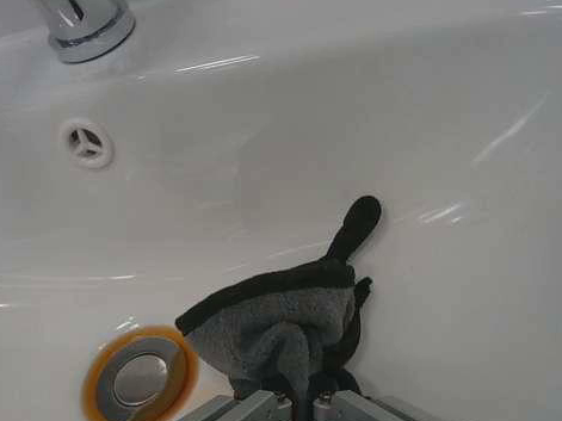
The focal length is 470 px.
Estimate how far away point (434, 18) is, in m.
0.197
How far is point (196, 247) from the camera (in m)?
0.286
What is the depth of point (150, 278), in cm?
30.0
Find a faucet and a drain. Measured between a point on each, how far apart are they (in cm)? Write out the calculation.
Faucet: at (82, 18), depth: about 24.6 cm
Drain: at (137, 376), depth: about 27.8 cm
Difference across the image: about 19.9 cm
Depth difference = 27.8 - 24.6 = 3.2 cm
Total distance = sqrt(difference across the image^2 + depth difference^2) = sqrt(19.9^2 + 3.2^2) = 20.2 cm
